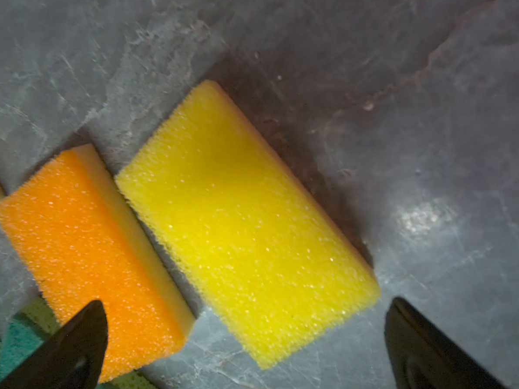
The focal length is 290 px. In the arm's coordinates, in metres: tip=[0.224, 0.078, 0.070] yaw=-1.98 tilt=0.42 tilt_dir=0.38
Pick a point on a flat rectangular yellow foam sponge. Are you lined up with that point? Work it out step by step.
Flat rectangular yellow foam sponge: at (245, 214)
Spot straight below the gripper: (266, 253)
Offset right in the image ≈ -0.009 m
Offset up in the image ≈ 0.017 m
Image right, in the arm's axes = (cos(yaw), sin(yaw)) = (cos(-1.98), sin(-1.98)) = (-0.398, -0.917)
Image up, in the arm's axes = (-sin(yaw), cos(yaw)) = (0.917, -0.398)
Move = offset right × image right + offset up × image up = -0.009 × (-0.398, -0.917) + 0.017 × (0.917, -0.398) = (0.019, 0.001) m
Target = tip + move = (0.224, 0.078) + (0.019, 0.001) = (0.243, 0.079) m
Distance to move = √(0.019² + 0.001²) = 0.019 m
Lined up (within 0.02 m)? 0.019 < 0.02, so yes
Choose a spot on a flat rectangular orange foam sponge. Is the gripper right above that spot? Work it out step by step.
Flat rectangular orange foam sponge: at (96, 242)
Spot straight below the gripper: (266, 253)
Offset right in the image ≈ -0.091 m
Offset up in the image ≈ -0.006 m (measured in the arm's xy plane; from this camera angle, the point appears above the landing spot)
Image right, in the arm's axes = (cos(yaw), sin(yaw)) = (cos(-1.98), sin(-1.98)) = (-0.398, -0.917)
Image up, in the arm's axes = (-sin(yaw), cos(yaw)) = (0.917, -0.398)
Move = offset right × image right + offset up × image up = -0.091 × (-0.398, -0.917) + (-0.006) × (0.917, -0.398) = (0.031, 0.086) m
Target = tip + move = (0.224, 0.078) + (0.031, 0.086) = (0.255, 0.164) m
Distance to move = √(0.031² + 0.086²) = 0.091 m
Lined up (within 0.02 m)? 0.091 ≥ 0.02, so no
